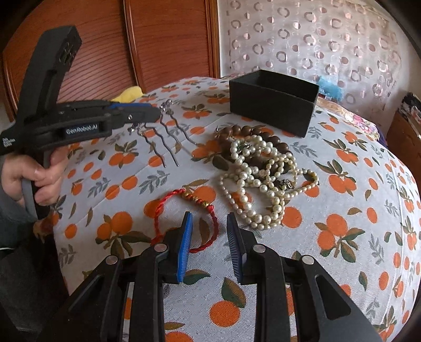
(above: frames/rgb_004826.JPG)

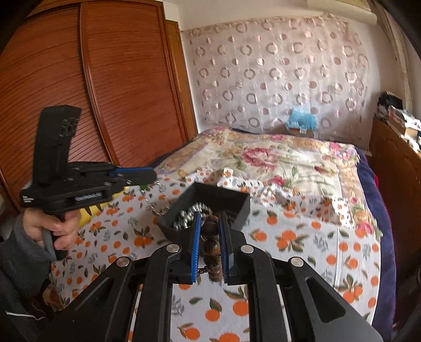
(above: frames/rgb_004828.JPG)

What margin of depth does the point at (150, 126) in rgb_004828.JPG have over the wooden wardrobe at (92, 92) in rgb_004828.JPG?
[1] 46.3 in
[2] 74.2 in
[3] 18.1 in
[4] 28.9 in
3

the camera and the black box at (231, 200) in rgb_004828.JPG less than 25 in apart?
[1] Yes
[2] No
1

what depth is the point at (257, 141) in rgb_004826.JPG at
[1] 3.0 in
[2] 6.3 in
2

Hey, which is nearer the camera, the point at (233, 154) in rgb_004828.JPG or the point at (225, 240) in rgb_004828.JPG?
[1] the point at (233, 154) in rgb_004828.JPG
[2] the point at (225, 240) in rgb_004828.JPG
2

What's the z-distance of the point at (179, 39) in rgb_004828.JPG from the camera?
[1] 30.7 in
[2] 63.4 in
2

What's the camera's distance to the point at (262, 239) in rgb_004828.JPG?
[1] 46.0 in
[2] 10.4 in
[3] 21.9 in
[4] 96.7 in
2

